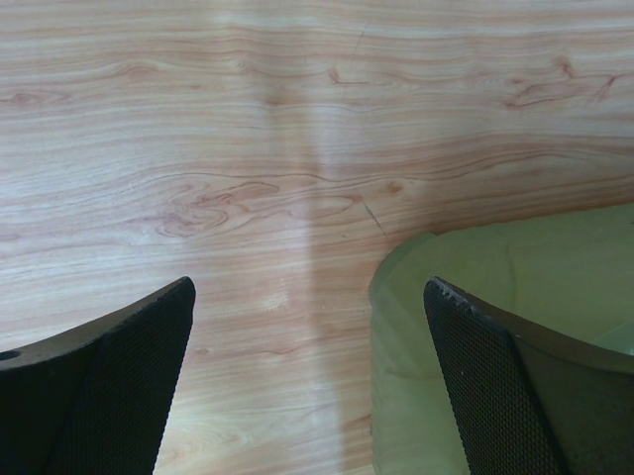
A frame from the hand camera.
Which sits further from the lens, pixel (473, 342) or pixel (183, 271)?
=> pixel (183, 271)
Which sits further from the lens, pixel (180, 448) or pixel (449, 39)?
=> pixel (180, 448)
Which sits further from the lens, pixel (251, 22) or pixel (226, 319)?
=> pixel (226, 319)
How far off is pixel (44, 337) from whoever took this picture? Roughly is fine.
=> 25 cm
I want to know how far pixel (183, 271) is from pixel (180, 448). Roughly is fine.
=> 16 cm
